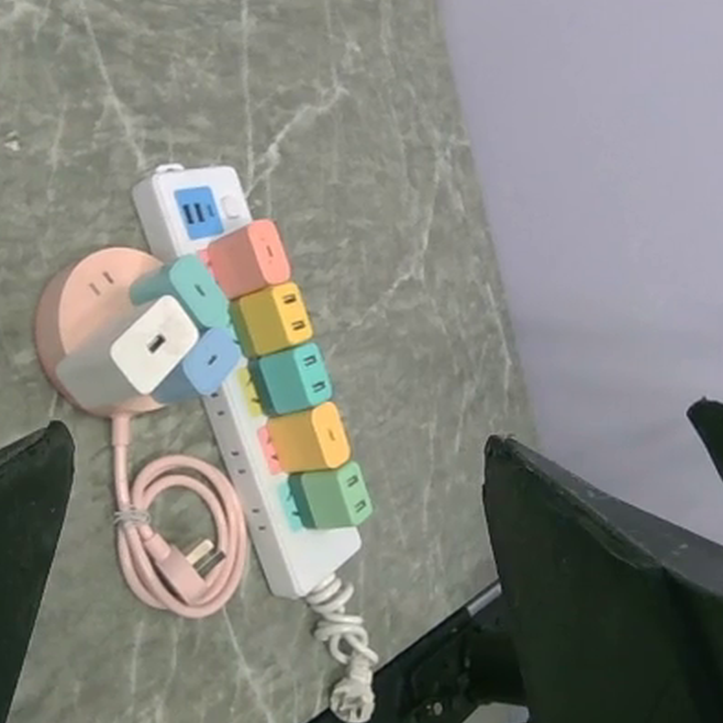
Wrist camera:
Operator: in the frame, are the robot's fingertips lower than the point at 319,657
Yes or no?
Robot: no
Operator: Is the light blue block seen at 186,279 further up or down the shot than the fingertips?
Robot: up
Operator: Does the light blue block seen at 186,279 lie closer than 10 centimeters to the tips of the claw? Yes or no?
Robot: no
